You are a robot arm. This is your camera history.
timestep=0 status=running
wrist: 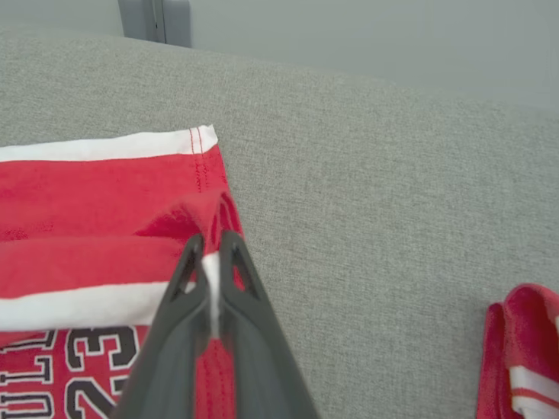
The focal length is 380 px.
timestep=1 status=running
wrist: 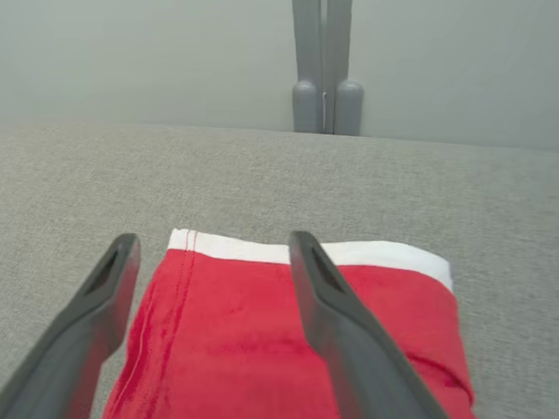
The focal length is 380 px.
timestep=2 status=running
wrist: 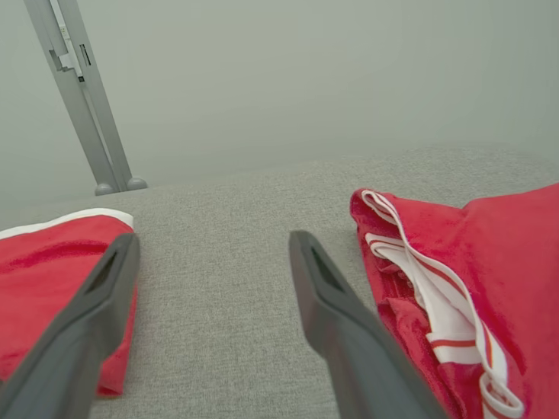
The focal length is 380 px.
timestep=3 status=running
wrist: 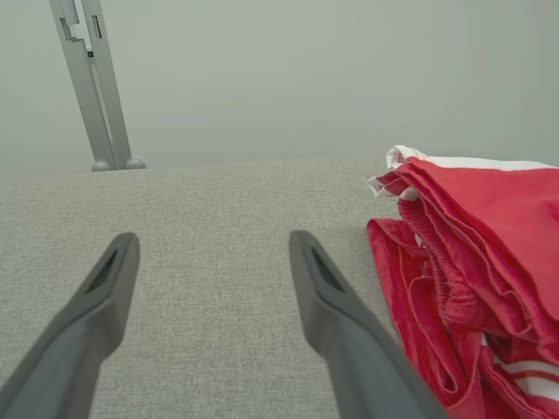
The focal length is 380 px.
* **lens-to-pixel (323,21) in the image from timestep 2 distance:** 645 mm.
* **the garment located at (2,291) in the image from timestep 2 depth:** 221 mm.
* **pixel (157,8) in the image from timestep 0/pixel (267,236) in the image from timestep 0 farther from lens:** Pixel (157,8) in the image from timestep 0.
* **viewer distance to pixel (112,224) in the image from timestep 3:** 319 mm.
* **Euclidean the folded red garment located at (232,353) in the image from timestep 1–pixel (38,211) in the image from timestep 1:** 251 mm.
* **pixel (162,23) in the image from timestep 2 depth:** 590 mm.
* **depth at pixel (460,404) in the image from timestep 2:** 192 mm.
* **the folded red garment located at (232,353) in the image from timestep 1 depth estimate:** 182 mm.
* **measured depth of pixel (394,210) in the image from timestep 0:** 246 mm.
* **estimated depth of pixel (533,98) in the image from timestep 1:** 573 mm.
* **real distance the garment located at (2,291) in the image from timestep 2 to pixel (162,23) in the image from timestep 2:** 518 mm.
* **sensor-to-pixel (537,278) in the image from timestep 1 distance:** 251 mm.
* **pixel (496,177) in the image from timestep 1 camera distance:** 311 mm.
